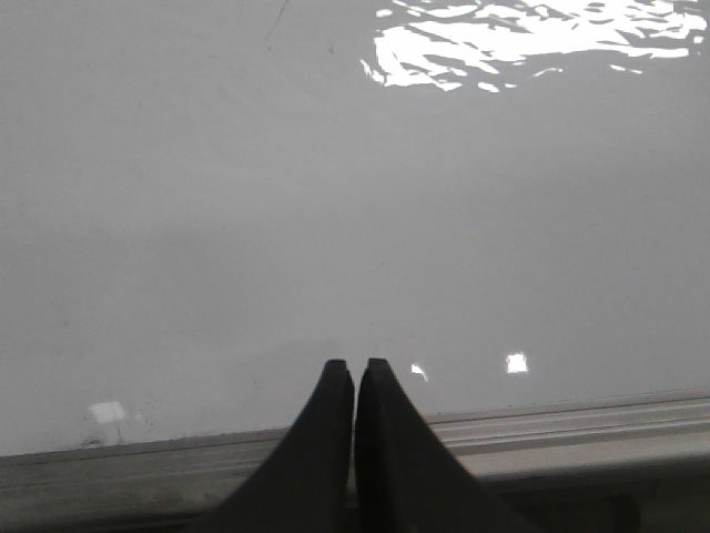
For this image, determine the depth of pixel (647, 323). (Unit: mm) 158
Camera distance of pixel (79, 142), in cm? 17.5
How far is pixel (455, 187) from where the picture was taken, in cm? 16.7
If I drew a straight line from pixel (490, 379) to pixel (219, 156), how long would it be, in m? 0.107
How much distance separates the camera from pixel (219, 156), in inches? 6.8
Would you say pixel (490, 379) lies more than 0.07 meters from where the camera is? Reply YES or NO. YES
